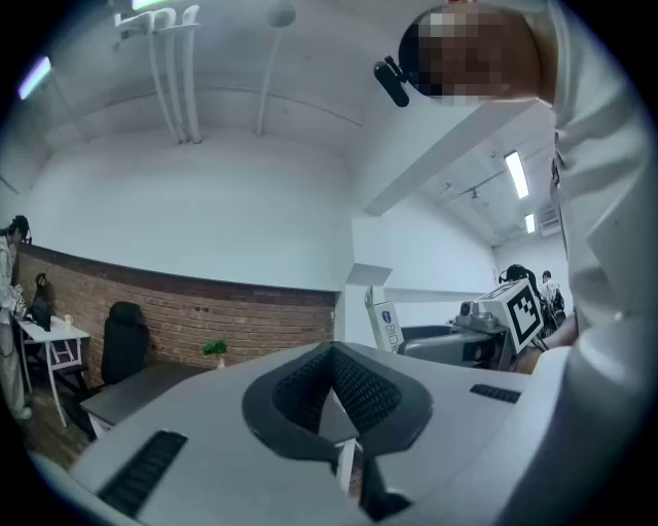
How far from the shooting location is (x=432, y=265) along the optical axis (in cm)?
189.9

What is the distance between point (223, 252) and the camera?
1044mm

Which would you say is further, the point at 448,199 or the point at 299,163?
the point at 448,199

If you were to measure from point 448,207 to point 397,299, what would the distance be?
2302mm

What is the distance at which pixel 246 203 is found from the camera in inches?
47.34

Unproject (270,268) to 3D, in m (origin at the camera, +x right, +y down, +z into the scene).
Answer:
(-0.443, 0.041, 1.152)

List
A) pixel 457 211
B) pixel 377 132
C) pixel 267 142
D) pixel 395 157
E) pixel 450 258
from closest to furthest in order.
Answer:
pixel 395 157 < pixel 377 132 < pixel 267 142 < pixel 450 258 < pixel 457 211

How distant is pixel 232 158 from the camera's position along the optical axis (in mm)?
1252

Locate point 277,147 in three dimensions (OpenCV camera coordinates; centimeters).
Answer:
(-59.1, -133.9, 149.2)

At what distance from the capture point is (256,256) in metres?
1.133

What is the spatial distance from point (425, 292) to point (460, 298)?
118.0 centimetres

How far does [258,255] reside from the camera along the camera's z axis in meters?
1.141

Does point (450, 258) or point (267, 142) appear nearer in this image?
point (267, 142)

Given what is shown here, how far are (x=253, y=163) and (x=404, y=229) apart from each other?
6.291ft

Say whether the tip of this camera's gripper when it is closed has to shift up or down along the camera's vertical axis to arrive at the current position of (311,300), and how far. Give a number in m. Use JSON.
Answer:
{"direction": "down", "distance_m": 0.277}

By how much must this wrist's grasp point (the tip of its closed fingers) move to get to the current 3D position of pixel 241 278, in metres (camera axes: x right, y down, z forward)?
(-0.650, 0.061, 0.939)

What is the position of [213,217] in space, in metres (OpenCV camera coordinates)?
(-0.938, -0.377, 1.067)

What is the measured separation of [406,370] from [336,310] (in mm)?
1359

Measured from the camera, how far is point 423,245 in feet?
6.351

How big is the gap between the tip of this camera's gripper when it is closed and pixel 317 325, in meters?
1.297

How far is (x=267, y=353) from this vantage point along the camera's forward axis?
3.573 feet

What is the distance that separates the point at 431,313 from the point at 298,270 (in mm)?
1869

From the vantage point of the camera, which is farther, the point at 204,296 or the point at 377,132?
the point at 377,132

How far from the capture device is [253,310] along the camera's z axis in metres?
1.143

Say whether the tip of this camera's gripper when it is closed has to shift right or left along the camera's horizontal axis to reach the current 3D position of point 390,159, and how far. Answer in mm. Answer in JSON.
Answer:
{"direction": "right", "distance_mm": 493}

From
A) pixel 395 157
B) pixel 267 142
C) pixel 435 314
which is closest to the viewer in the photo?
pixel 395 157

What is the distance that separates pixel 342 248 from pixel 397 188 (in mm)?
673
